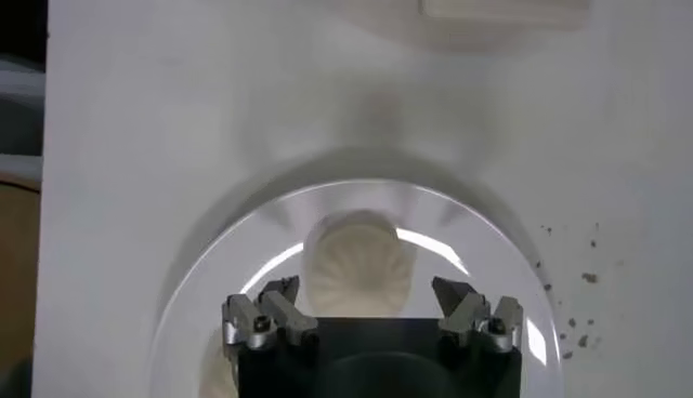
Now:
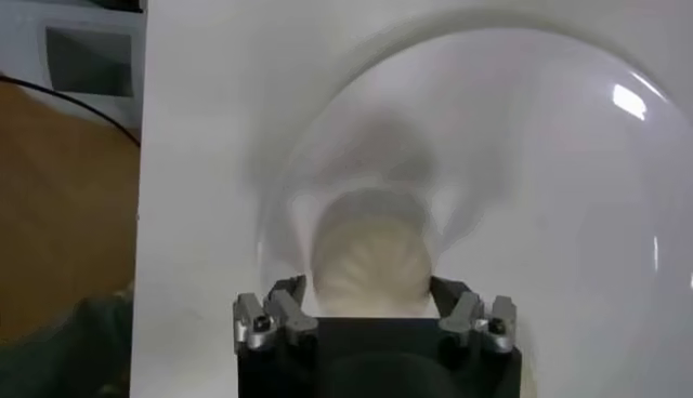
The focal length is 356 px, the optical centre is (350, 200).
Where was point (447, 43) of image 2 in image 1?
[309, 192]
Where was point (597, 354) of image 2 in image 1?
out of view
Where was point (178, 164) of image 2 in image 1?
[75, 295]
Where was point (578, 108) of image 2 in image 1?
[432, 235]
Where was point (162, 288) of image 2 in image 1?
out of view
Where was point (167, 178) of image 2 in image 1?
[64, 309]
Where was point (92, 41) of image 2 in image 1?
[30, 104]
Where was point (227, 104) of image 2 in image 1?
[121, 239]
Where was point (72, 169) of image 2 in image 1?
[12, 221]
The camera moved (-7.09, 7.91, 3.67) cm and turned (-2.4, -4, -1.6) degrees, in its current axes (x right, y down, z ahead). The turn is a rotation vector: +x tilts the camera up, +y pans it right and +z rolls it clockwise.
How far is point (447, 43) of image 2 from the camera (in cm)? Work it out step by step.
In image 1: (309, 192)
Lens distortion: small
Without the rotation = (309, 192) rotated by (2.4, 4, 1.6) degrees = (334, 176)
Shift in y = 176 - 43 = 133 px
Pixels from centre = 176 - 200 = -24 px
Depth = (focal length * move down - pixels from centre * move ahead) / shift = (356 * 7.91 - (-24) * 3.67) / 133 = (2815.96 - (-88.08)) / 133 = 2904.04 / 133 = 21.8 cm
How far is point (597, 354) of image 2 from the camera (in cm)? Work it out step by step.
In image 1: out of view, so can't triangulate
Depth: about 26.4 cm
